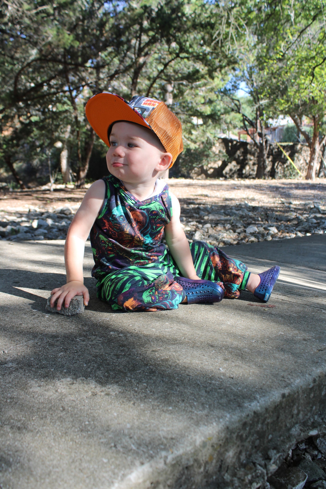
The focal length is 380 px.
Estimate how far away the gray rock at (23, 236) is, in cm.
454.3
